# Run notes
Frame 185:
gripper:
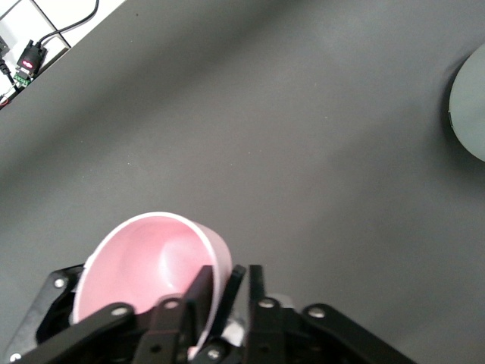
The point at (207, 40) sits 556 millimeters from the camera.
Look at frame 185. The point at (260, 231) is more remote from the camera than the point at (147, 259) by 415 millimeters.
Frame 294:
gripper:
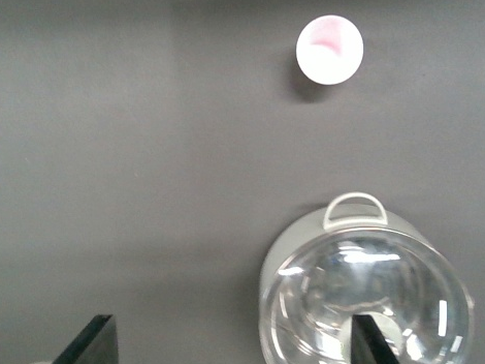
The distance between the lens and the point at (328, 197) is 566 millimeters.
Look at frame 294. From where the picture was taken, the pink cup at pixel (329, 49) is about 532 millimeters away.
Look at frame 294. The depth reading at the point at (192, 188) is 579 millimeters.
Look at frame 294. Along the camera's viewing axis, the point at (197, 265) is 594 millimeters out.
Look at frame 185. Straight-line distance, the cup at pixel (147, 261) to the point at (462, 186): 632 millimeters.
